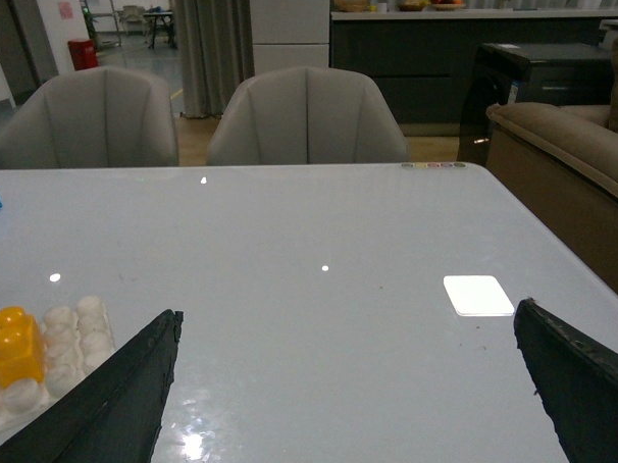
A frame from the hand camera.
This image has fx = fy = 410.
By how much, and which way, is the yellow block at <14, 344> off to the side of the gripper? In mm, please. Left by 260 mm.
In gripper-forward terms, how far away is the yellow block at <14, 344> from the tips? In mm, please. 180 mm.
